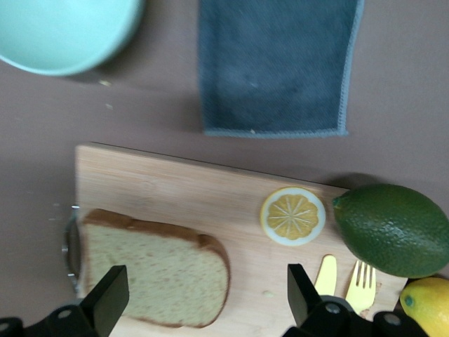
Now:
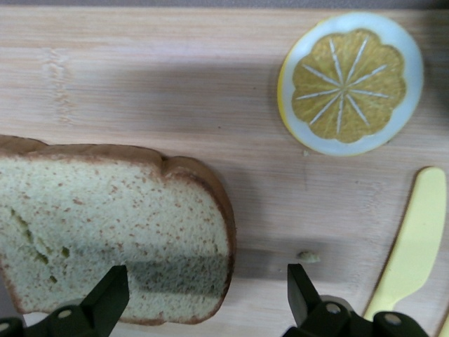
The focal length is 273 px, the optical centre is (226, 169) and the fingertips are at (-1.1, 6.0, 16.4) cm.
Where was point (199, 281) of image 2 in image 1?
[208, 302]
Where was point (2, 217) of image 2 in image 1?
[100, 258]
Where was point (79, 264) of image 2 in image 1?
[139, 288]
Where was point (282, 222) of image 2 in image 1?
[255, 273]
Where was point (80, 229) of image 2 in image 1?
[146, 269]
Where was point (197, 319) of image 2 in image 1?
[202, 325]
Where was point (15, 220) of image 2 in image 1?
[107, 260]
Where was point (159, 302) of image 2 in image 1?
[182, 313]
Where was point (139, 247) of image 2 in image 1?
[177, 281]
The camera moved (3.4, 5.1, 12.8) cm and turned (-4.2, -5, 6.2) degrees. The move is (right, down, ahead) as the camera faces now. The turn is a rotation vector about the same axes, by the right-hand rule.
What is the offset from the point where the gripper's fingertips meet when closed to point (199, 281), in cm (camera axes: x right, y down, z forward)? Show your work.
In image 1: (208, 302)
Lens distortion: small
With the camera's turn undone = (208, 302) rotated by (4.2, 5, -6.2) degrees = (245, 278)
Shift in x = 245 - 199 = 46 px
Pixels from centre = 245 - 226 = 19 px
Depth = (focal length × move right - pixels from centre × move ahead) / shift = (273 × 3.4 - 19 × 12.8) / 46 = (928.2 - 243.2) / 46 = 685 / 46 = 14.9 cm
Right of the camera = (x - centre x) × depth / focal length = (199 - 226) × 14.9 / 273 = -1.5 cm
Down from the camera = (y - centre y) × depth / focal length = (281 - 169) × 14.9 / 273 = 6.1 cm
From the fingertips = (right, down, depth) - fingertips = (-1.5, 6.1, 14.9) - (-1.1, 6.0, 16.4) = (-0.4, 0.1, -1.5) cm
Between the fingers? yes
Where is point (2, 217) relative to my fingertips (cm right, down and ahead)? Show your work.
In image 1: (100, 258)
Lens distortion: small
With the camera's turn undone = (100, 258) rotated by (4.2, 5, -6.2) degrees = (139, 245)
Shift in x = 139 - 2 = 137 px
Pixels from centre = 139 - 226 = -87 px
Depth = (focal length × move right - pixels from centre × move ahead) / shift = (273 × 3.4 - (-87) × 12.8) / 137 = (928.2 - (-1113.6)) / 137 = 2041.8 / 137 = 14.9 cm
Right of the camera ≈ -12.4 cm
Down from the camera ≈ 2.7 cm
From the fingertips = (right, down, depth) - fingertips = (-12.4, 2.7, 14.9) - (-1.1, 6.0, 16.4) = (-11.3, -3.3, -1.5) cm
Between the fingers? no
